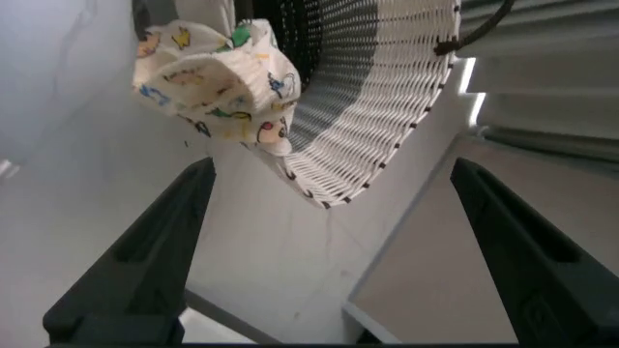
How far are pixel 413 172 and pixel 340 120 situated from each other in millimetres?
729

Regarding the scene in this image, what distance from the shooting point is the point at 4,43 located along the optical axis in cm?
50.7

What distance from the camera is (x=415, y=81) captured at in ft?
1.496

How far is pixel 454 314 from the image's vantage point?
0.931 m

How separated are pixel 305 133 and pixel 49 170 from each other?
49.0 centimetres

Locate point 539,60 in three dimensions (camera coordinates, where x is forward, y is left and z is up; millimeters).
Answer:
(932, -695, 345)

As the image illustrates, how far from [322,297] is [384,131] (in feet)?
2.612

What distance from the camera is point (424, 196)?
120.1 centimetres

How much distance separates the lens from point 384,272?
3.677 feet

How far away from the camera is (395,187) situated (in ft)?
3.688

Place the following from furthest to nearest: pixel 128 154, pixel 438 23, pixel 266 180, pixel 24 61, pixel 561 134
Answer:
pixel 561 134 → pixel 266 180 → pixel 128 154 → pixel 24 61 → pixel 438 23

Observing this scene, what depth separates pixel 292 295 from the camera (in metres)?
0.998

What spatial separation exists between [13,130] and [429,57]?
707 millimetres

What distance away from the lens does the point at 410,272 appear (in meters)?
1.070

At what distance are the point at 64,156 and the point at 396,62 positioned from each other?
0.631 metres

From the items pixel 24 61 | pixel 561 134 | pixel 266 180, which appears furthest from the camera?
pixel 561 134

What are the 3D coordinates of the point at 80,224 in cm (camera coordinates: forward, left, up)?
(63.1, 46.9, -10.3)

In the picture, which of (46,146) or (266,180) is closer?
(46,146)

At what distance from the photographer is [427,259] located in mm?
1062

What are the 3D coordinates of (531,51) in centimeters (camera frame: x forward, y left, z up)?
(89.1, -64.2, 35.5)

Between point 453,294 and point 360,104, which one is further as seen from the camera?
point 453,294

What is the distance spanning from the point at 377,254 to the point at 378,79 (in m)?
0.810

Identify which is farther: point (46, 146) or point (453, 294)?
point (453, 294)
